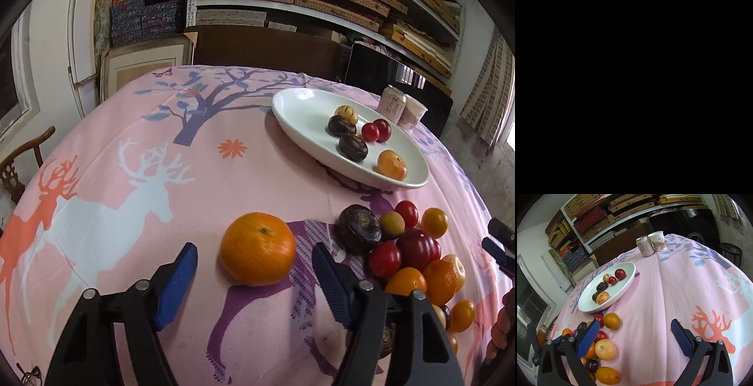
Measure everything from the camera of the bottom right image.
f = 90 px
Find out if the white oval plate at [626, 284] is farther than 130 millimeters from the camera Yes
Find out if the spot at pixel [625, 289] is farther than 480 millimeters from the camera No
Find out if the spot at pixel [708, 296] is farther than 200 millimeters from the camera No
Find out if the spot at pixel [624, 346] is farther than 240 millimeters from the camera No
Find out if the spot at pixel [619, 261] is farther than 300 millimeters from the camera Yes
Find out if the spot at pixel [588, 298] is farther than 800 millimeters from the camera No
